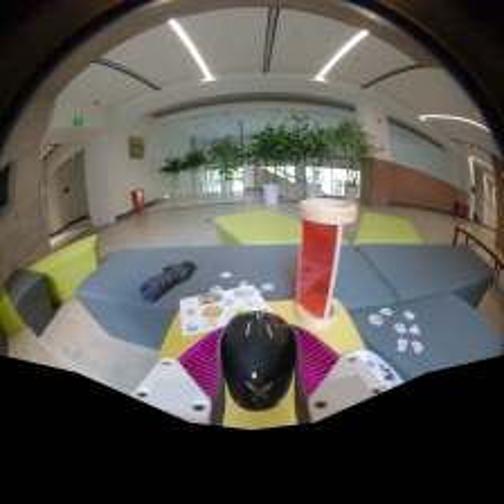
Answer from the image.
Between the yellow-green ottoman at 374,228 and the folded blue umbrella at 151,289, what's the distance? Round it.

Just about 131 cm.

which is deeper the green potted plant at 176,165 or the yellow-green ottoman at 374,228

The green potted plant is further away.

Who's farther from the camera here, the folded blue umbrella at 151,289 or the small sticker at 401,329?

The folded blue umbrella sits farther back.

